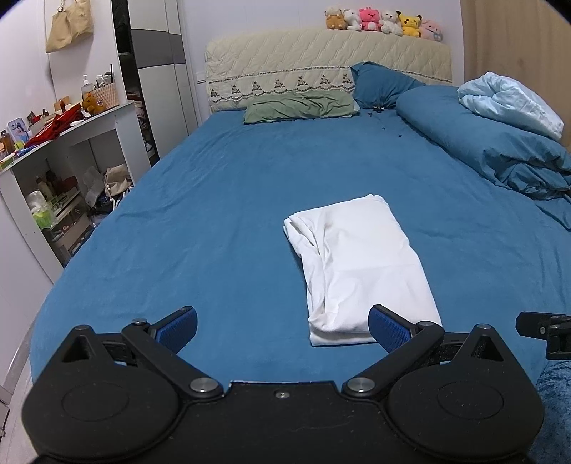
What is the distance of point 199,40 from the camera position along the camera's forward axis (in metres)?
1.473

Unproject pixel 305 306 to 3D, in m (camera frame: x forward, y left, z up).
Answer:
(0.403, -0.037, -0.088)

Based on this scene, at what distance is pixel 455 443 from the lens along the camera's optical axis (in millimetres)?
35

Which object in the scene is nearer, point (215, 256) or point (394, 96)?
point (215, 256)

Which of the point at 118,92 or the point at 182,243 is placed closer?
the point at 182,243

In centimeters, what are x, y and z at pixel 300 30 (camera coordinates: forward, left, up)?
(135.9, -12.8, 147.4)

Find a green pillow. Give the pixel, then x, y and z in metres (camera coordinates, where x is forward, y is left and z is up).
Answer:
(300, 108), at (1.316, -0.102, 0.765)

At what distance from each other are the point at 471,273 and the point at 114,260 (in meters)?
0.744

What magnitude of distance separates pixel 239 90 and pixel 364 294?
173.3 cm

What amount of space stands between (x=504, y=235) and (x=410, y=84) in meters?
1.347

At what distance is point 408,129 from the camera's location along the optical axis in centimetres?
108.2

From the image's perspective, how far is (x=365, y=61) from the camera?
54.76 inches

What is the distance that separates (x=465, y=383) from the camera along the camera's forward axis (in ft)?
0.170

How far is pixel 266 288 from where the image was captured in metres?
0.441

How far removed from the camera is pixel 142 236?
59.1 centimetres

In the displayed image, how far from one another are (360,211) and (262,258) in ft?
0.716

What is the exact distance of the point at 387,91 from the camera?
1336mm

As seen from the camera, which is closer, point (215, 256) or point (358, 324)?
point (358, 324)

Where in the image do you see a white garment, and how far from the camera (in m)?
[360, 264], 0.426 m

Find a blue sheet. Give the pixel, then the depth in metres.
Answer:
(228, 199), 0.690 metres

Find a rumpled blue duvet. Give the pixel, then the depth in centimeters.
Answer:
[493, 149], 56.7 centimeters
